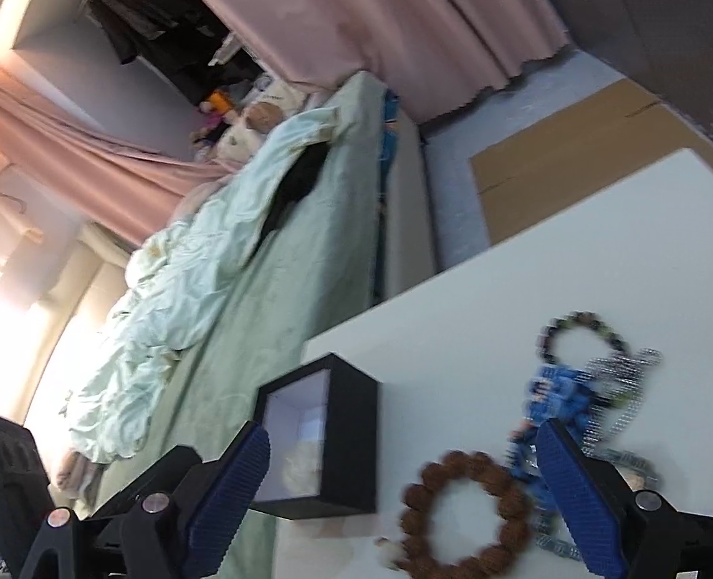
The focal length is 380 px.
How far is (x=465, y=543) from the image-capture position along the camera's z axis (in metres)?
0.191

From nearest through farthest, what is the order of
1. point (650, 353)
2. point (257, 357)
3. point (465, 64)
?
1. point (650, 353)
2. point (257, 357)
3. point (465, 64)

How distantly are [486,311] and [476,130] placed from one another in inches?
53.39

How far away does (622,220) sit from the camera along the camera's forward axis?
0.766ft

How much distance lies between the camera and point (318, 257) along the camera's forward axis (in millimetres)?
609

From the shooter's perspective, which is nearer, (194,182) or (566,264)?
(566,264)

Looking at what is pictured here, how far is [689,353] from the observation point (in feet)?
0.501

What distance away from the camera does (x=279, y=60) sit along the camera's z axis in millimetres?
1301

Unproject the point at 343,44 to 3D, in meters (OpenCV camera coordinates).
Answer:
(-0.082, -1.014, 1.353)

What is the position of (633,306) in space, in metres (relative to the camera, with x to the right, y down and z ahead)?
(0.174, 0.008, 0.197)

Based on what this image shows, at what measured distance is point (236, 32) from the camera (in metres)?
1.233

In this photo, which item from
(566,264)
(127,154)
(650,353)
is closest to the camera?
(650,353)

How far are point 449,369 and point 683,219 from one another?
0.213 metres

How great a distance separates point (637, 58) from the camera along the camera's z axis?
0.756m

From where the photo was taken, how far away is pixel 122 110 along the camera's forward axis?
186.8 centimetres

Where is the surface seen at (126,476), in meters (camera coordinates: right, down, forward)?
(-0.629, 0.469, 0.792)

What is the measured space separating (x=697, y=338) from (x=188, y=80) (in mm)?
2465

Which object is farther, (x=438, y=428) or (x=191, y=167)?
(x=191, y=167)

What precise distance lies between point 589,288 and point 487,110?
149.7cm

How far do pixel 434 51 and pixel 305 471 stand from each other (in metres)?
1.577

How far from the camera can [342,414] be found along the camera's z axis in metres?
0.276

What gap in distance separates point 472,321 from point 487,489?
0.452ft
